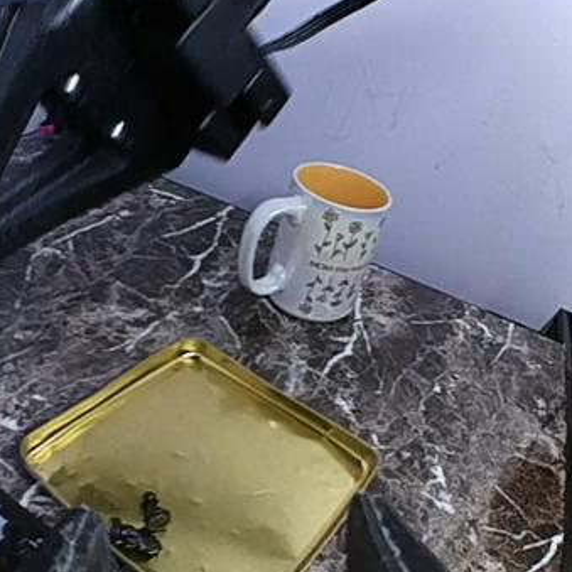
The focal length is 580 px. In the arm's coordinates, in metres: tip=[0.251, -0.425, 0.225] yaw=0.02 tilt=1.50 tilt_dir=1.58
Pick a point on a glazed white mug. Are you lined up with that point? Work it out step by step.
Glazed white mug: at (333, 216)
Going straight down, the gripper lands: below the image
Offset right in the image ≈ 0.106 m
Offset up in the image ≈ 0.343 m
Image right, in the arm's axes = (cos(yaw), sin(yaw)) = (cos(0.02), sin(0.02)) = (1.000, 0.020)
Image up, in the arm's axes = (-sin(yaw), cos(yaw)) = (-0.020, 1.000)
Move = offset right × image right + offset up × image up = 0.106 × (1.000, 0.020) + 0.343 × (-0.020, 1.000) = (0.099, 0.345) m
Target = tip + move = (0.251, -0.425) + (0.099, 0.345) = (0.350, -0.080) m
Length of the move = √(0.099² + 0.345²) = 0.359 m
Lined up (within 0.02 m)? 0.359 ≥ 0.02, so no
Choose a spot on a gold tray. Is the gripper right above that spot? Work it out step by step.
Gold tray: at (257, 478)
Going straight down, the gripper lands: below the image
Offset right in the image ≈ 0.059 m
Offset up in the image ≈ 0.174 m
Image right, in the arm's axes = (cos(yaw), sin(yaw)) = (cos(0.02), sin(0.02)) = (1.000, 0.020)
Image up, in the arm's axes = (-sin(yaw), cos(yaw)) = (-0.020, 1.000)
Move = offset right × image right + offset up × image up = 0.059 × (1.000, 0.020) + 0.174 × (-0.020, 1.000) = (0.056, 0.175) m
Target = tip + move = (0.251, -0.425) + (0.056, 0.175) = (0.307, -0.250) m
Length of the move = √(0.056² + 0.175²) = 0.184 m
Lined up (within 0.02 m)? 0.184 ≥ 0.02, so no
